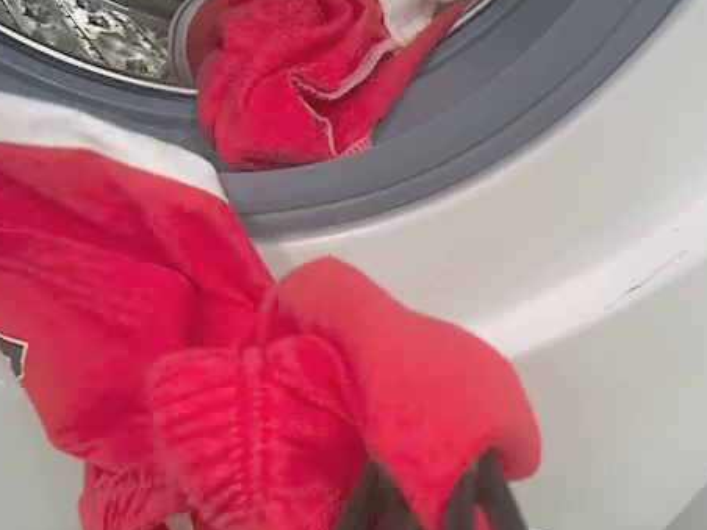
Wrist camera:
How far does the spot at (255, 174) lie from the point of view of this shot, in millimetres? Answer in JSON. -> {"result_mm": 261}
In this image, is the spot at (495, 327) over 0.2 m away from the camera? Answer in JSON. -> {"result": true}
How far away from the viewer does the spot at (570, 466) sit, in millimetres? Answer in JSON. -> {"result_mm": 364}
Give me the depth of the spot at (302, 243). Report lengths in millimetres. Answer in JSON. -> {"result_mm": 281}
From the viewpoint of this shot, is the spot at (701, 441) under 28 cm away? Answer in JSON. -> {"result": false}
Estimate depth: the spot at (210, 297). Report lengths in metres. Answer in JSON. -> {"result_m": 0.250}
